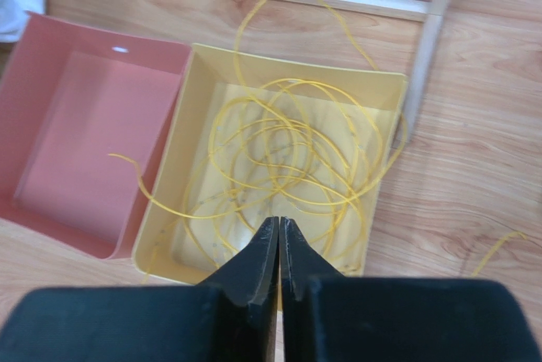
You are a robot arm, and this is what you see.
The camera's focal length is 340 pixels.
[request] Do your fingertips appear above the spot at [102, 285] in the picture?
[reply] Yes
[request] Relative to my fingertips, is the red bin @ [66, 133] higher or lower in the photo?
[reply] Higher
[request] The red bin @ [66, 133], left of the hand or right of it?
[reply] Left
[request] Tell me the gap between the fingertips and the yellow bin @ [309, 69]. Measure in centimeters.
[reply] Approx. 17.1 centimeters
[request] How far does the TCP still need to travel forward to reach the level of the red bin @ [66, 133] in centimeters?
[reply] Approx. 19.9 centimeters
